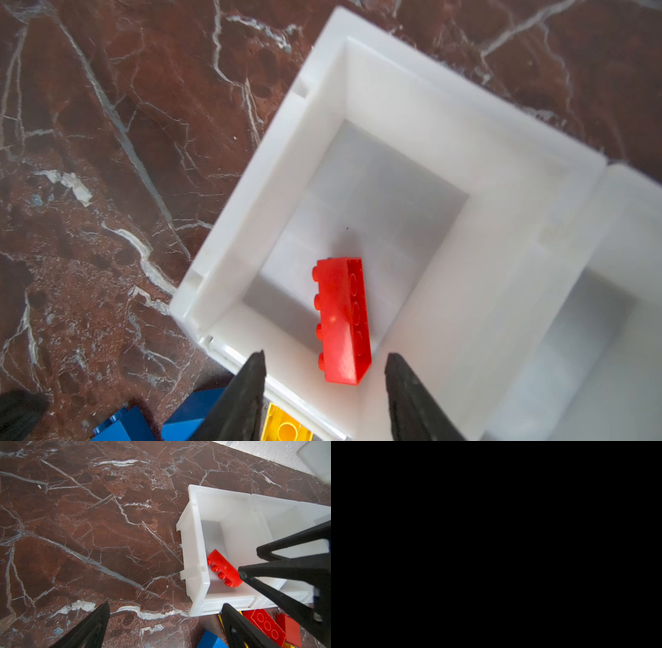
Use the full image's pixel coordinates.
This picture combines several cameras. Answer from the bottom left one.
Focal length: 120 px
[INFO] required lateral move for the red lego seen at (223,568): right
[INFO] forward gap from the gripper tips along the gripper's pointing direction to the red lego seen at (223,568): 0.10 m
